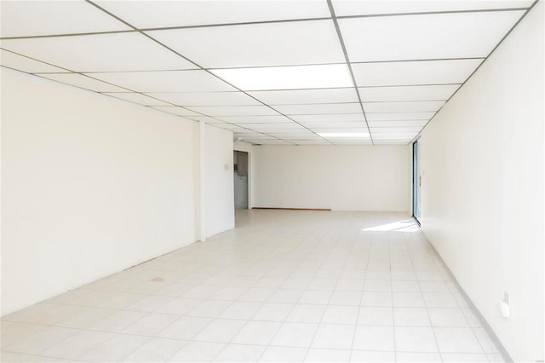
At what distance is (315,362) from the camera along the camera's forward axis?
3107 millimetres

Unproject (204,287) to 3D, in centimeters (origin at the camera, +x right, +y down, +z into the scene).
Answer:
(-90, 140, 521)

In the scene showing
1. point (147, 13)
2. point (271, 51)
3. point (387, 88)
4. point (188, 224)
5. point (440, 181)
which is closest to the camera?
point (147, 13)

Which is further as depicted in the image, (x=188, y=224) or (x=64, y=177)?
(x=188, y=224)

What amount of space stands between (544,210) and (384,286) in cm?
309

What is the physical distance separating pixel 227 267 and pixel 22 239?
2937 millimetres

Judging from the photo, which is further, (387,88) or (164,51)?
(387,88)

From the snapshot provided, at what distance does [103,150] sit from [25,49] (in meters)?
2.17

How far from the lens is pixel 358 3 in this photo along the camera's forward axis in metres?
2.46

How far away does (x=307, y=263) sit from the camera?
6543 mm

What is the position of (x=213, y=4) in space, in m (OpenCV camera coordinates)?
(-0.37, -1.12, 2.49)

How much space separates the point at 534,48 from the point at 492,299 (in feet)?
6.97

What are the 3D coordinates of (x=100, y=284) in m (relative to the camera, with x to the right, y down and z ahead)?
(-2.30, 1.38, 5.28)

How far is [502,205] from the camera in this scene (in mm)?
3137

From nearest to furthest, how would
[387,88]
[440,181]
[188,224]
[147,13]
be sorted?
[147,13] < [387,88] < [440,181] < [188,224]

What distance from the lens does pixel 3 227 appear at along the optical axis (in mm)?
4074

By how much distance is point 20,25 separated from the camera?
9.44ft

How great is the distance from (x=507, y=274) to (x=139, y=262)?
17.2ft

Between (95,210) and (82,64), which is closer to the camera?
(82,64)

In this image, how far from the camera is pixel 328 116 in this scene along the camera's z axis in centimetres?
721

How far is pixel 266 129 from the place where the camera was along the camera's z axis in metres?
9.70

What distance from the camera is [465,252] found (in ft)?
15.0

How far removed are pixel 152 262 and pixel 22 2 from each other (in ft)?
15.6
